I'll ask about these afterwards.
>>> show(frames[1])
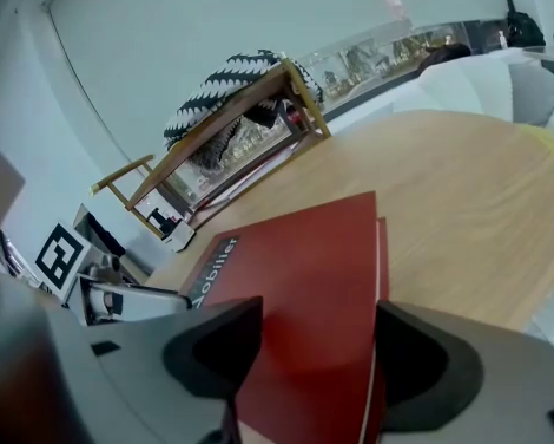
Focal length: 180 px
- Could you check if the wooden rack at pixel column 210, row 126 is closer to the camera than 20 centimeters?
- no
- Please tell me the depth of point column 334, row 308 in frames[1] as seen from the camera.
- 8.3 centimeters
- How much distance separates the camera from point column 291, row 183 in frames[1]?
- 35.8 centimeters
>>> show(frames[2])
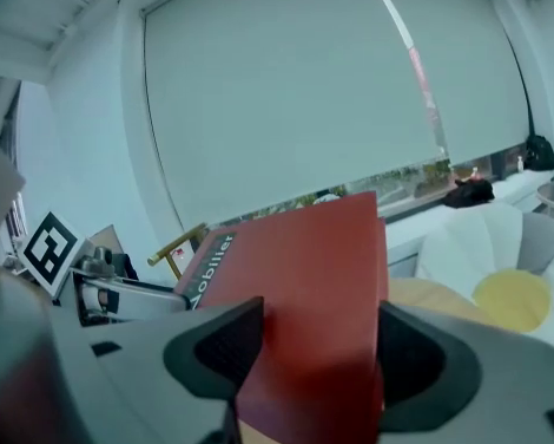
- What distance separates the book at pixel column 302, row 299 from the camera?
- 10.0 centimeters
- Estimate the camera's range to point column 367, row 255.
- 9.1 centimeters
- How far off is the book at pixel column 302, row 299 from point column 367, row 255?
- 4.6 centimeters
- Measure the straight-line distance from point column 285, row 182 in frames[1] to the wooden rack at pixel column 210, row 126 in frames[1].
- 26.6 centimeters
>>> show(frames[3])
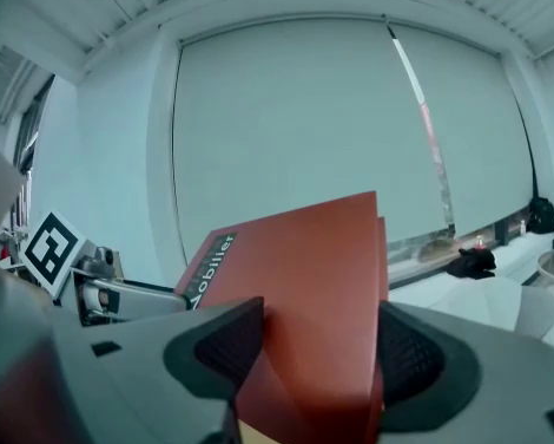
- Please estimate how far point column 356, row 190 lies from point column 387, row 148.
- 34.6 centimeters
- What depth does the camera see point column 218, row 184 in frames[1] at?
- 113.2 centimeters
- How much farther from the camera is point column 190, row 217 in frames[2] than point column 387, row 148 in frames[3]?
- 20.5 centimeters
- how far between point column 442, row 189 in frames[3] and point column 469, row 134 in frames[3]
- 59.7 centimeters
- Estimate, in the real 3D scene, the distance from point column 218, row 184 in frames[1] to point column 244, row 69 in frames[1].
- 84.4 centimeters
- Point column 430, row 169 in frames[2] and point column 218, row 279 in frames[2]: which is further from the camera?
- point column 430, row 169 in frames[2]
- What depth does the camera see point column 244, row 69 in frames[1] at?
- 34.7 centimeters
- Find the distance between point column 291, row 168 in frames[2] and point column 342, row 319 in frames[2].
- 92.6 centimeters
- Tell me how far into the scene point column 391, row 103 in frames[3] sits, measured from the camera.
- 85.8 centimeters
